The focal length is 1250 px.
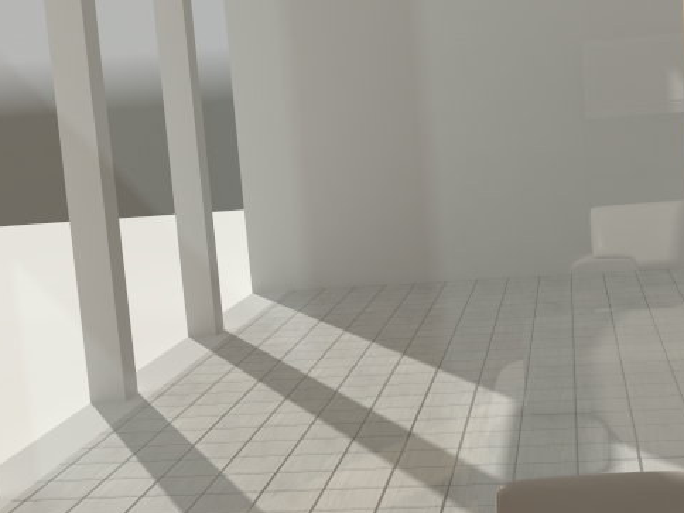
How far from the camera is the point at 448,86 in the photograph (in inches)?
113

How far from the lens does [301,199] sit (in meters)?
2.97

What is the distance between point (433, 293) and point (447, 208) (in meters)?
0.20

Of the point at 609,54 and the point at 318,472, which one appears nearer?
the point at 609,54

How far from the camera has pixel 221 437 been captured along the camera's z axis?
3.08 metres

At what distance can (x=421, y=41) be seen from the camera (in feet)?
9.40

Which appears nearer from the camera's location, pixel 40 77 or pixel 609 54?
pixel 609 54

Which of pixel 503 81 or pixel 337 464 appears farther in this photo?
pixel 337 464

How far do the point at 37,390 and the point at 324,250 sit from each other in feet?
2.67

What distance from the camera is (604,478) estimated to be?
2.13 m

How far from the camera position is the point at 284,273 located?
9.84 ft

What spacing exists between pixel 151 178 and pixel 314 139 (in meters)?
0.41

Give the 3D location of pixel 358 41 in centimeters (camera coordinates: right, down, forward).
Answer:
(4, -49, 289)

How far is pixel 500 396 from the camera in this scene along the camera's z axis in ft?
9.67

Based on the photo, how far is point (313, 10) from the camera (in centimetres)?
290

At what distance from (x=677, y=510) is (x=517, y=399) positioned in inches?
35.2

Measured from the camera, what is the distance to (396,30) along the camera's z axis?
2.87 m

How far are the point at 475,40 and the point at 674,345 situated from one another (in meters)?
0.84

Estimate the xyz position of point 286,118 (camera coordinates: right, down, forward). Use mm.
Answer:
(-130, -324, 2946)

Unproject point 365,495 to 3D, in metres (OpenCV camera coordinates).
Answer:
(0.06, 0.58, 3.04)

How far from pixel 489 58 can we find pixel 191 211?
2.61ft
